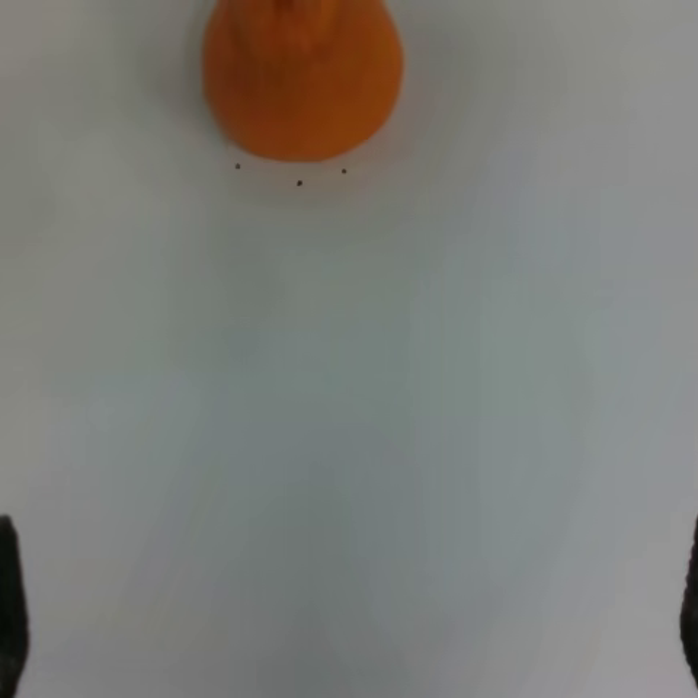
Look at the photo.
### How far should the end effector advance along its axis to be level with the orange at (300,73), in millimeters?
265 mm

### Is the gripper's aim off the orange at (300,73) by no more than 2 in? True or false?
True

